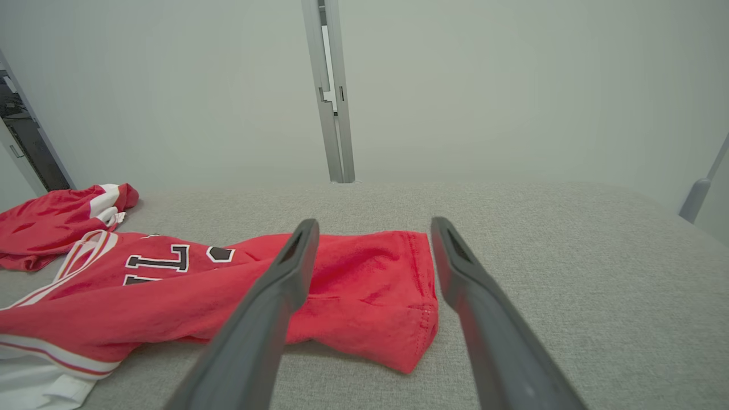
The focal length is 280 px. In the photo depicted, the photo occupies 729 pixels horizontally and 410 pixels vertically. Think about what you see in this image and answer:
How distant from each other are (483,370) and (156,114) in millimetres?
1024

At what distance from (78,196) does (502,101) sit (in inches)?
35.62

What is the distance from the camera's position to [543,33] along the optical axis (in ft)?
1.970

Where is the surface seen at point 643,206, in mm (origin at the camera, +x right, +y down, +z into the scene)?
(393, 4, 379)

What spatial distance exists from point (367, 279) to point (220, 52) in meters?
0.748

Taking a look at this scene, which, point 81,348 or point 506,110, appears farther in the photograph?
point 506,110

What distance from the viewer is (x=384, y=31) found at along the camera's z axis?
0.642m

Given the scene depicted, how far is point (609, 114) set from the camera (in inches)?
25.89

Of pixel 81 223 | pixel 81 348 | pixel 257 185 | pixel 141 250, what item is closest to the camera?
pixel 81 348

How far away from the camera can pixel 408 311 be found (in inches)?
8.28

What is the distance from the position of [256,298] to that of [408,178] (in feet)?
2.472

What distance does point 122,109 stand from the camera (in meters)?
0.814

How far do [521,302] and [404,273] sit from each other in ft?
0.352

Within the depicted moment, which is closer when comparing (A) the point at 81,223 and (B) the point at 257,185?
(A) the point at 81,223

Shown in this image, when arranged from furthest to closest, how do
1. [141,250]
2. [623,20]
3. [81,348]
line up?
[623,20] > [141,250] > [81,348]

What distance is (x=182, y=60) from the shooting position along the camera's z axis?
727mm

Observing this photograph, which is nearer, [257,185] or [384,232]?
[384,232]

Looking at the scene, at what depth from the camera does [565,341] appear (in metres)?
0.212

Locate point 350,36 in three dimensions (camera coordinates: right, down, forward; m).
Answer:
(-0.029, -0.394, 0.656)

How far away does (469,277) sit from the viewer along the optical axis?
0.262 feet

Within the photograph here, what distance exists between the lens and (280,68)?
2.331 feet

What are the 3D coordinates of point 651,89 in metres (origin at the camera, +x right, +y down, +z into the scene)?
(0.673, -0.268, 0.619)

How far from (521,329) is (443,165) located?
74.3 cm
